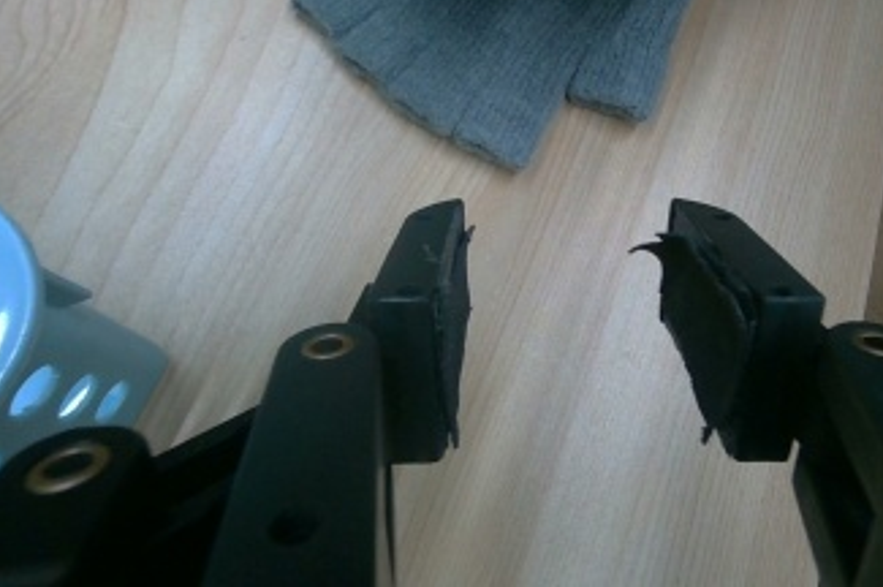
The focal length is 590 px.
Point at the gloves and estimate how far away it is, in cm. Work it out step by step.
Position in the image: (495, 28)
Edge pixels: (338, 52), (667, 52)
Size in pixels = 667 - 338 = 329 px
Real size ≈ 10.8 cm
Depth = focal length · real size / size in pixels = 590 · 10.8 / 329 = 19.4 cm
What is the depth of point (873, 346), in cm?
7.5
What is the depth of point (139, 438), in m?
0.06
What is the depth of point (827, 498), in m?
0.07
